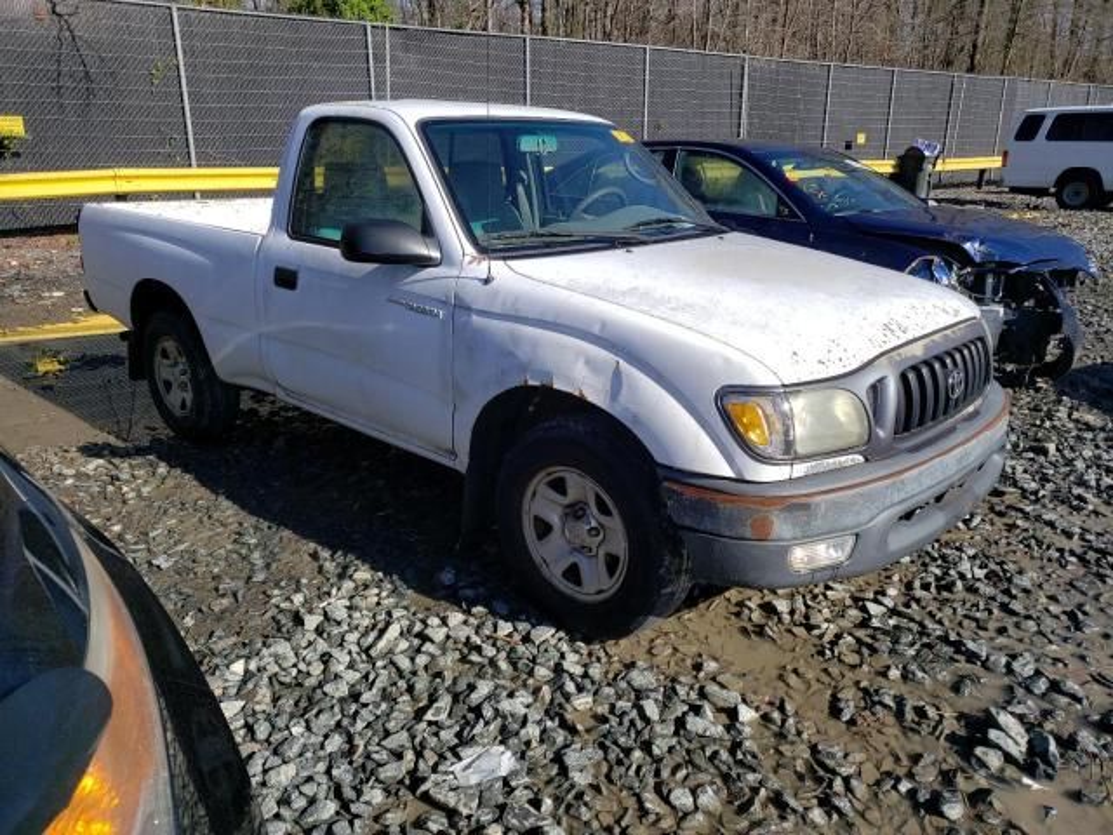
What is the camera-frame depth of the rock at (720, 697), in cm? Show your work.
Edge pixels: (703, 687), (741, 702)
Physical span across the view ≈ 13.6 cm
Span in pixels = √((741 − 703)² + (702 − 687)²) = 41 px
Focal length ≈ 920 px
Depth = focal length × physical span / span in pixels = 920 × 13.6 / 41 = 305.2 cm
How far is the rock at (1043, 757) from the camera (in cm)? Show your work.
Edge pixels: (1038, 728), (1050, 779)
Physical span across the view ≈ 15.7 cm
Span in pixels = √((1050 − 1038)² + (779 − 728)²) = 52 px
Depth = focal length × physical span / span in pixels = 920 × 15.7 / 52 = 277.8 cm
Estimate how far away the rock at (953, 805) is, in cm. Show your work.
Edge pixels: (951, 790), (951, 821)
Physical span across the view ≈ 8.7 cm
Span in pixels = 821 − 790 = 31 px
Depth = focal length × physical span / span in pixels = 920 × 8.7 / 31 = 258.2 cm
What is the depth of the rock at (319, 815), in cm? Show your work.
Edge pixels: (301, 818), (338, 806)
Physical span across the view ≈ 10.6 cm
Span in pixels = √((338 − 301)² + (818 − 806)²) = 39 px
Depth = focal length × physical span / span in pixels = 920 × 10.6 / 39 = 250.1 cm
